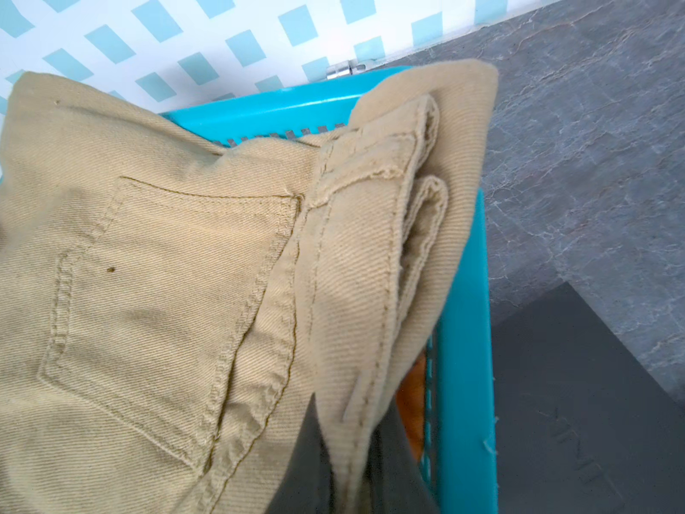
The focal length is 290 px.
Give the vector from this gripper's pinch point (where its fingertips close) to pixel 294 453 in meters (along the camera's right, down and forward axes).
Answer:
(-0.015, -0.003, -0.022)

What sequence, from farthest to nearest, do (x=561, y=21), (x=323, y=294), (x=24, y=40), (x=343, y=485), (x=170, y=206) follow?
1. (x=24, y=40)
2. (x=561, y=21)
3. (x=170, y=206)
4. (x=323, y=294)
5. (x=343, y=485)

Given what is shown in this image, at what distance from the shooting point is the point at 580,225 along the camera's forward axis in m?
0.186

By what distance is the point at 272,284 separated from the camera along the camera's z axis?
0.470 feet

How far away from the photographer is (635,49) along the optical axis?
0.674 ft

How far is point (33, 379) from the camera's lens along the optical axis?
0.492 feet

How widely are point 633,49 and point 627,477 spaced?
10.42 inches

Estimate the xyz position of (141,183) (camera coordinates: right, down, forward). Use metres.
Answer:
(-0.117, -0.040, 0.170)

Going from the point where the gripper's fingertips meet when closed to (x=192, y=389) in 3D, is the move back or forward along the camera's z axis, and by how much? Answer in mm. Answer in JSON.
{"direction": "forward", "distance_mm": 38}

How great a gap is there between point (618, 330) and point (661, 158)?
111mm

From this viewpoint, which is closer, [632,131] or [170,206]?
[170,206]

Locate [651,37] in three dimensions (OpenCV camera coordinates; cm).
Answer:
(22.9, -15.2, 20.4)

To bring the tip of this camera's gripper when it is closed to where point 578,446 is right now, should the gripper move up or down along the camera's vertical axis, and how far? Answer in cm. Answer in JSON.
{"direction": "down", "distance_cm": 3.9}

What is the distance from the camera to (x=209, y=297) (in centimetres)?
15.2

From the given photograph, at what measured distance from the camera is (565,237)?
0.187 meters

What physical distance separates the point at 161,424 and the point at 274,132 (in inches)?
5.85

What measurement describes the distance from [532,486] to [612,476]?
0.035 metres

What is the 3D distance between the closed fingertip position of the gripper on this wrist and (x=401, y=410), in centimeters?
2.5

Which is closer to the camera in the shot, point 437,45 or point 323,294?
point 323,294

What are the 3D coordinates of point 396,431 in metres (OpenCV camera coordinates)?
(0.013, 0.039, 0.070)

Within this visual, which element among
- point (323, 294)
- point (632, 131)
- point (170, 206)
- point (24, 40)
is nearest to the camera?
point (323, 294)

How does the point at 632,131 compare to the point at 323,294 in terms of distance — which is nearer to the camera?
the point at 323,294

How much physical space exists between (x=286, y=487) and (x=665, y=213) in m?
0.249

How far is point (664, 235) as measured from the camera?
170 millimetres

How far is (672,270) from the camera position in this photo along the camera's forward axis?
0.538 ft

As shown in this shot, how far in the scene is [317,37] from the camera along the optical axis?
0.976 ft

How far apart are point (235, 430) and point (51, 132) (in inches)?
7.93
